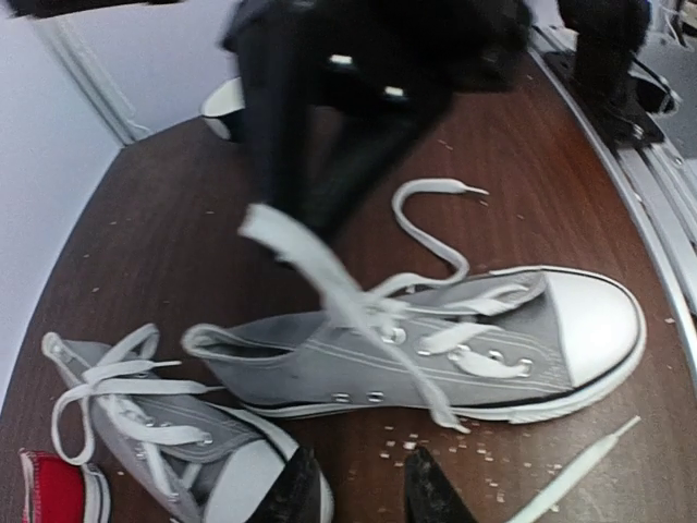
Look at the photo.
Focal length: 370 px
Between the point at <192, 90> and the point at <502, 174>, the one that comes first in depth is the point at <502, 174>.
In camera coordinates, the point at <545, 503> has a depth of 152 millimeters.
Along the viewing axis, the point at <457, 255> lies beyond the point at <448, 81> by 148 millimeters.
The actual distance between the point at <192, 90> and the point at <502, 174> is close to 558 millimeters.
Measured from the camera, the point at <603, 76> is 273 millimeters away.
Taking depth into account, the point at <603, 76> and the point at <252, 226> are 371 millimeters apart.
